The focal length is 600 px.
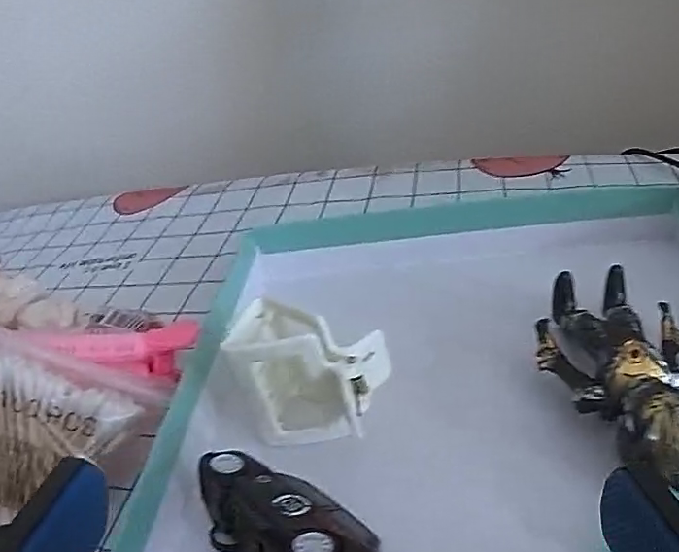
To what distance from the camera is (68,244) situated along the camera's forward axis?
0.43 m

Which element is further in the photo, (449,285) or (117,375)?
(449,285)

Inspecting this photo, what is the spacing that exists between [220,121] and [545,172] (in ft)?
0.92

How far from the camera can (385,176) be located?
1.338ft

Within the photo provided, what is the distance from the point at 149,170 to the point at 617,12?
0.43 m

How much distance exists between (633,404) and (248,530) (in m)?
0.12

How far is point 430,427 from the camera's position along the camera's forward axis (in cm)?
21.3

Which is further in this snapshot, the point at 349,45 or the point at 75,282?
the point at 349,45

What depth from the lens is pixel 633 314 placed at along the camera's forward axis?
0.20 metres

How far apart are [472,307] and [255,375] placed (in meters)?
0.11

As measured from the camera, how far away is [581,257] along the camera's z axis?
0.28m

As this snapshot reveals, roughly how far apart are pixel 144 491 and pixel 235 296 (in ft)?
0.39

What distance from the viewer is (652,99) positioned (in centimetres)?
40.1

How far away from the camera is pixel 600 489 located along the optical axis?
174mm

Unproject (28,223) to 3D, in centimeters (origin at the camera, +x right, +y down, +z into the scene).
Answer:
(-28.2, -4.9, 49.1)

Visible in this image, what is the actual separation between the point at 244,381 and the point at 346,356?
1.42 inches

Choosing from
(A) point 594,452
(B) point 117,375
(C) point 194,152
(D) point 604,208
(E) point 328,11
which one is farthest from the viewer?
(C) point 194,152

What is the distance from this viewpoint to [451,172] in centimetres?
39.4

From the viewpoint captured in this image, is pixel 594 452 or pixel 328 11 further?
pixel 328 11

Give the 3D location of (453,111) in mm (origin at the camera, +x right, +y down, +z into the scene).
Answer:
(88, -129, 449)

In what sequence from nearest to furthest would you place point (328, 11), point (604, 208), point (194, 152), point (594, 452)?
1. point (594, 452)
2. point (604, 208)
3. point (328, 11)
4. point (194, 152)

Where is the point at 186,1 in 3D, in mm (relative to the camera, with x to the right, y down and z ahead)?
(-126, -227, 447)

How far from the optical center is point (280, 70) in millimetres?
464
